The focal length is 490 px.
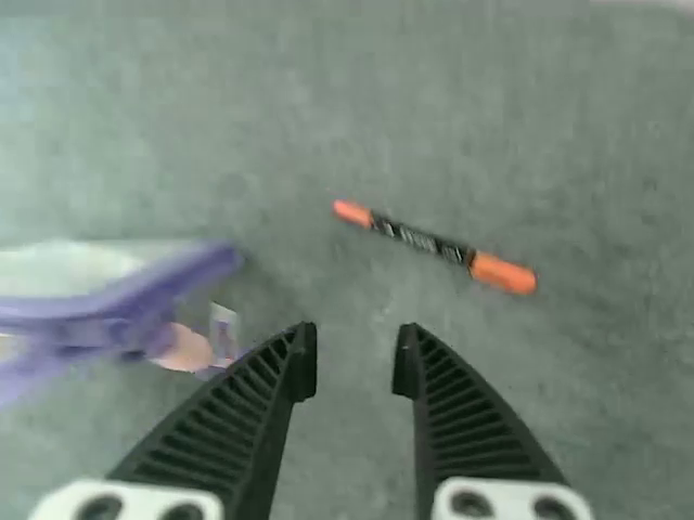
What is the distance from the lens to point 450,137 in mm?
349

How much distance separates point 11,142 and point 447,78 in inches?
12.65

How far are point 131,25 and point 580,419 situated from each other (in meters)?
0.427

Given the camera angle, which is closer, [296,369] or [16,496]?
[296,369]

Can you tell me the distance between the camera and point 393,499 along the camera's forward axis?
0.299 m

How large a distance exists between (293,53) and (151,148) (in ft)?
0.414

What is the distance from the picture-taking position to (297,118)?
355 mm

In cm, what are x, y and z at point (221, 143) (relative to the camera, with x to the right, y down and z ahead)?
(-9.8, -8.4, 35.2)

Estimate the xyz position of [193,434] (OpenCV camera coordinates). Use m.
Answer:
(-0.030, 0.032, 0.090)

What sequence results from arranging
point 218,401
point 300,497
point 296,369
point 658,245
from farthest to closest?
point 658,245
point 300,497
point 296,369
point 218,401

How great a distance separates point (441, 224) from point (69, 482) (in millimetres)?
288

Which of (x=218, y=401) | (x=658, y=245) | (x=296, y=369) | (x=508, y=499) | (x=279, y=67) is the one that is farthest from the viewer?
(x=279, y=67)

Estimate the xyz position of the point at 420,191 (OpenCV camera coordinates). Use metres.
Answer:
(0.043, -0.048, 0.340)

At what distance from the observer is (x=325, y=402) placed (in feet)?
1.019

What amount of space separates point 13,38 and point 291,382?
0.417 metres

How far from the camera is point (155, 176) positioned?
0.347 meters

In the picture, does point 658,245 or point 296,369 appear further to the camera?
point 658,245

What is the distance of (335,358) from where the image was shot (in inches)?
12.44

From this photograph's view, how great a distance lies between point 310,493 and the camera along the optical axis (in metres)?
0.300

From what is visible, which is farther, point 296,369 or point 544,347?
point 544,347

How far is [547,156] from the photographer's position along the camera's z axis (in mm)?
344

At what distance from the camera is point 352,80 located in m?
0.362

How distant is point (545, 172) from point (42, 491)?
1.270 ft
